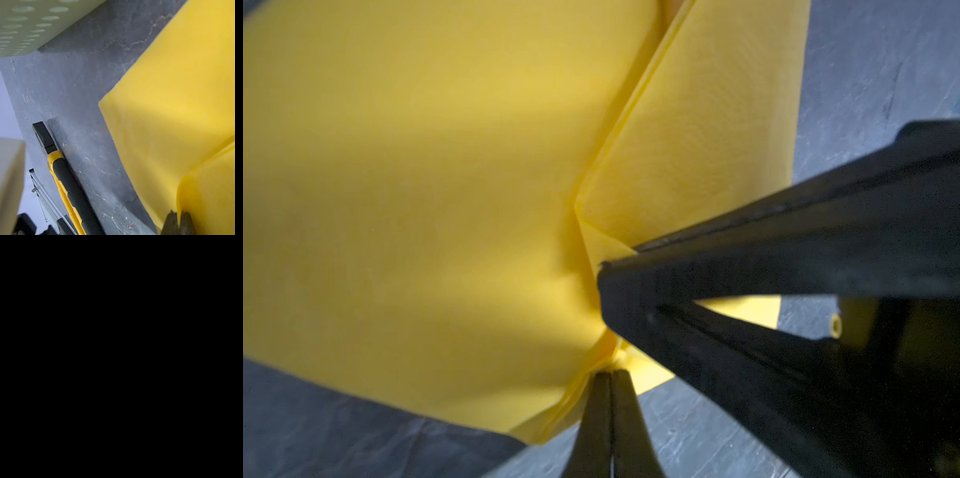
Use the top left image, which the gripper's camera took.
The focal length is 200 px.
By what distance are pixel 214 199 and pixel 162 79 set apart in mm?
56

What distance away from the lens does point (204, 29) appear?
65 millimetres

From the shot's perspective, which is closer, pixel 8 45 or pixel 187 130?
pixel 187 130

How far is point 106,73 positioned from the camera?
0.447ft

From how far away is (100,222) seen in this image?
0.828 feet

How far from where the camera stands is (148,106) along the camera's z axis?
4.18 inches

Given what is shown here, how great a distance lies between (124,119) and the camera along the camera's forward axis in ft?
0.436

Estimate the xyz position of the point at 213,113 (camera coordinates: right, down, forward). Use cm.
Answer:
(3.8, -0.2, 7.1)

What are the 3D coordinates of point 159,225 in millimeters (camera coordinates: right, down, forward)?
(29, 70, 134)

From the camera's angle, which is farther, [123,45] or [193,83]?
[123,45]

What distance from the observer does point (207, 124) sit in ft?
0.245

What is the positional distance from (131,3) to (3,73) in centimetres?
47.0

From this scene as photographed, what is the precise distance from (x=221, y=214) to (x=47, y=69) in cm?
21.9

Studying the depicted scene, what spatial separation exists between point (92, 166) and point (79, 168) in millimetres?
46

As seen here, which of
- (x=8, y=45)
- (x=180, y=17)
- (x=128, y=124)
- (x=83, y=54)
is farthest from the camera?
(x=8, y=45)

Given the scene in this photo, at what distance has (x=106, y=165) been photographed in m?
0.186

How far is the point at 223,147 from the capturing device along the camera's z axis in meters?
0.071

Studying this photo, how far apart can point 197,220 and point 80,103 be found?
137mm

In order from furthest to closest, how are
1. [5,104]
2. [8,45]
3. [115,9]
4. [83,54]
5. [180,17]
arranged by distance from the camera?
1. [5,104]
2. [8,45]
3. [83,54]
4. [115,9]
5. [180,17]

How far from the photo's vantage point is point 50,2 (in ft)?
0.335

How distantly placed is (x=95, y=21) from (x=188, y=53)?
7.6cm

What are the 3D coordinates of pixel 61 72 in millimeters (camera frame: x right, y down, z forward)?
(-49, -40, 207)
